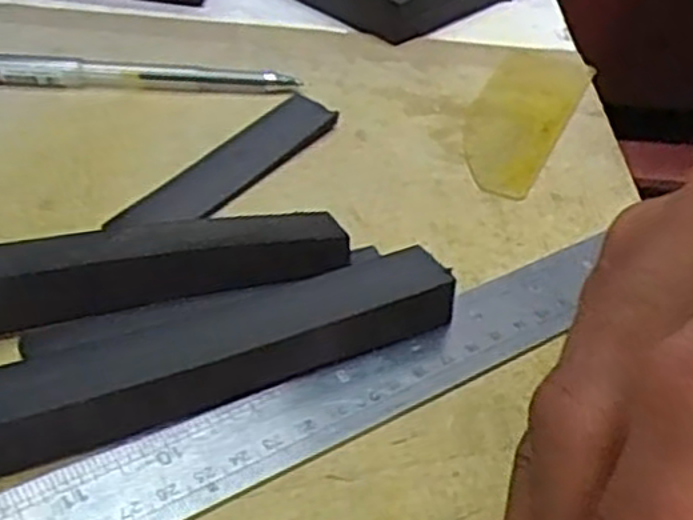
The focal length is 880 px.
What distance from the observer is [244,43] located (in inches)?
17.04

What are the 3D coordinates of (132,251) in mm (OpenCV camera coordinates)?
(-64, -3, 264)

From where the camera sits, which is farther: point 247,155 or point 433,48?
point 433,48

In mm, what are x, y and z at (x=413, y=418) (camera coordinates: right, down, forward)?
(19, 44, 247)

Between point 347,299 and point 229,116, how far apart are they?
14.2cm

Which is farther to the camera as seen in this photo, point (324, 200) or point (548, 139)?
point (548, 139)

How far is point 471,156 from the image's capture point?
14.12 inches

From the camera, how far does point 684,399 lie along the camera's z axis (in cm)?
11.4

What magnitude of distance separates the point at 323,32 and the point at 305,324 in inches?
9.53

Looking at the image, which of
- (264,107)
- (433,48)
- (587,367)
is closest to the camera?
(587,367)

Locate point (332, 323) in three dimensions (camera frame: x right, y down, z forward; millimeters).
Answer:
(-4, 18, 251)

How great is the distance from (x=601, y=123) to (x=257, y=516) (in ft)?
0.82

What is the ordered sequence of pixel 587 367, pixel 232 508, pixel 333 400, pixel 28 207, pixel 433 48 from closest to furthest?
pixel 587 367, pixel 232 508, pixel 333 400, pixel 28 207, pixel 433 48

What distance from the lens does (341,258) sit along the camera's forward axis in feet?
0.91

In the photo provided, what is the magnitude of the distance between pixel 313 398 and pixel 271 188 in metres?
0.11

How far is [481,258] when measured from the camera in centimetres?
30.8

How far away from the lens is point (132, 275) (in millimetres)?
260

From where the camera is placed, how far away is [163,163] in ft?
1.12

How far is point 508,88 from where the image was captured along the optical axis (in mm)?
409

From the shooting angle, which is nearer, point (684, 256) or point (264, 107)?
point (684, 256)

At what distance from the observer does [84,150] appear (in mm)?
346

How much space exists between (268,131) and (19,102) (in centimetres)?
10.9
